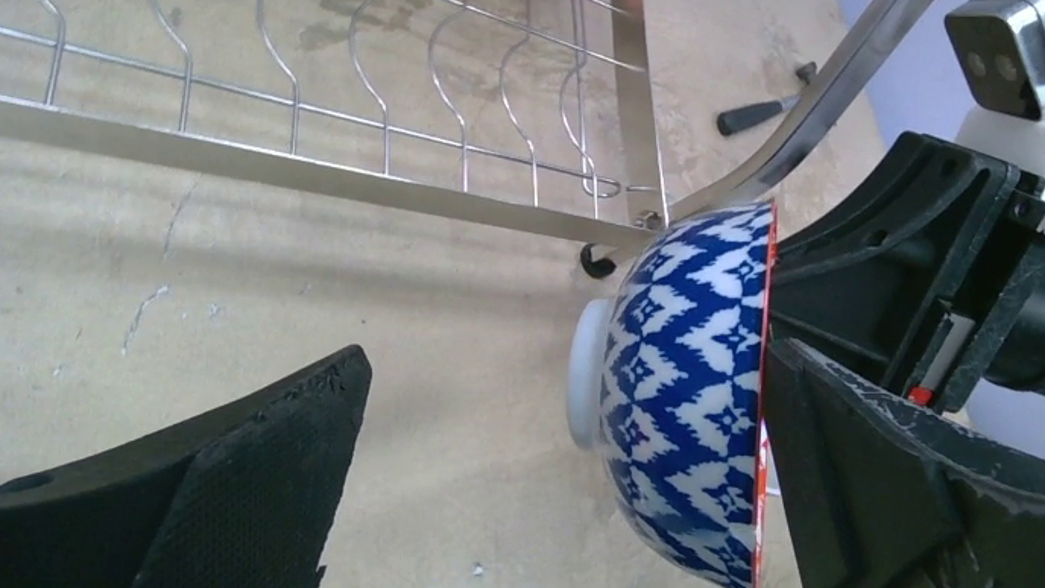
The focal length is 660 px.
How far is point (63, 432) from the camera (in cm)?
23.0
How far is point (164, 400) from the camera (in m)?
0.251
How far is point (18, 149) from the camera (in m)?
0.245
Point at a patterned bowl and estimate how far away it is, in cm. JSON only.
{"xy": [676, 435], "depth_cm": 15.0}
